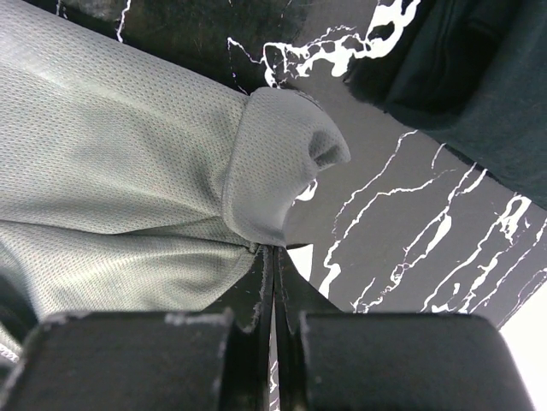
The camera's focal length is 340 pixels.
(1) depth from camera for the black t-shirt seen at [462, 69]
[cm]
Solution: About 12.4cm from the camera.
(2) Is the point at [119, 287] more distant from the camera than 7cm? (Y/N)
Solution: Y
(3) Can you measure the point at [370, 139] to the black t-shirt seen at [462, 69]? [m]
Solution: About 0.044m, straight-line.
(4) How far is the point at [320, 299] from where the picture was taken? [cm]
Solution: 8.8cm from the camera.
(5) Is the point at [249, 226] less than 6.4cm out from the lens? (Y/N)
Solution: N
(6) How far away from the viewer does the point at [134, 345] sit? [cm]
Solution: That's 3.1cm.
